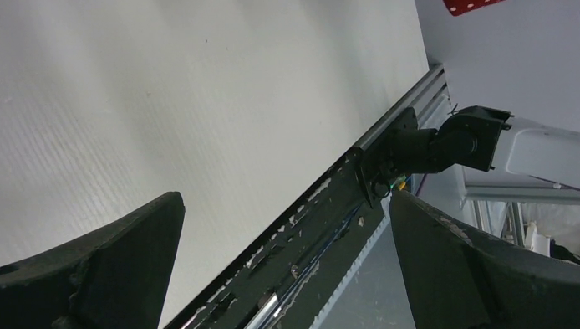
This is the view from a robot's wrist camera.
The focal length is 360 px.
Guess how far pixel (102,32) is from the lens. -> 8.9 inches.
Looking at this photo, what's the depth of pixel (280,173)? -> 13.9 inches.
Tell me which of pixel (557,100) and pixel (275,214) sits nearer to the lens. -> Pixel (275,214).
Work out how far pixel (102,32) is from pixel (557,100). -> 29.1 inches.
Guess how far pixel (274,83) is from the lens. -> 13.7 inches.
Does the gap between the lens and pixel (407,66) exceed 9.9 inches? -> Yes.
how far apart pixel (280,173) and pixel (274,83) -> 3.5 inches.
